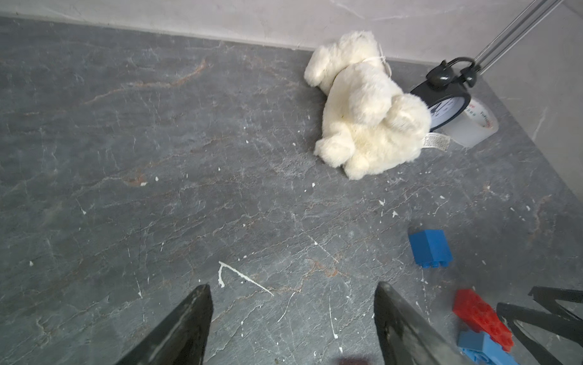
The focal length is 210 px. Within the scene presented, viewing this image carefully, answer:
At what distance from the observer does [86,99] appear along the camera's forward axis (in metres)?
0.285

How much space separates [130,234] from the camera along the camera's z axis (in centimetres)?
23.4

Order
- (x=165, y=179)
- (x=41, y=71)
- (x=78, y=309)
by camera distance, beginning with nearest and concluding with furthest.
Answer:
(x=78, y=309) → (x=165, y=179) → (x=41, y=71)

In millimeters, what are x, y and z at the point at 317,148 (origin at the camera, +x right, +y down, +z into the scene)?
(37, -45, 298)

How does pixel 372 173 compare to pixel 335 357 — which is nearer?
pixel 335 357

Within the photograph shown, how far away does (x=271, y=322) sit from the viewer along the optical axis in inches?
9.11

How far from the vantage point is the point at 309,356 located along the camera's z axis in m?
0.227

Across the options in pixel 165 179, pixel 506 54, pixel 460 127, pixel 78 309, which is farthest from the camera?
pixel 506 54

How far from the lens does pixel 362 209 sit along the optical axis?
12.54 inches

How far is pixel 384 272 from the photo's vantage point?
0.937 feet

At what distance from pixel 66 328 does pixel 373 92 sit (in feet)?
1.188

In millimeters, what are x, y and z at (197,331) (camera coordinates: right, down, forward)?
(-37, 54, 85)

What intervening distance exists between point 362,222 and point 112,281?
0.296 metres

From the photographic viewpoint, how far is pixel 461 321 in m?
0.283

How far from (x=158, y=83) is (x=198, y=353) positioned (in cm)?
35.7

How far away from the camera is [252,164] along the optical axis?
0.306 meters

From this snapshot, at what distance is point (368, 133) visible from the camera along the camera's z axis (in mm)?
303

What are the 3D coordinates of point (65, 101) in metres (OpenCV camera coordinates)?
(-0.295, -0.099, 0.277)

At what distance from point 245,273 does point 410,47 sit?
630 millimetres

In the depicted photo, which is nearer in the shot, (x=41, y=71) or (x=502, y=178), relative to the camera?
(x=41, y=71)

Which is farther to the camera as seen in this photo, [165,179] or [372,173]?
[372,173]

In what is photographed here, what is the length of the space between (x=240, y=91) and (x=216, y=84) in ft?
0.130

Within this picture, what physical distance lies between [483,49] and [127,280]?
937 millimetres
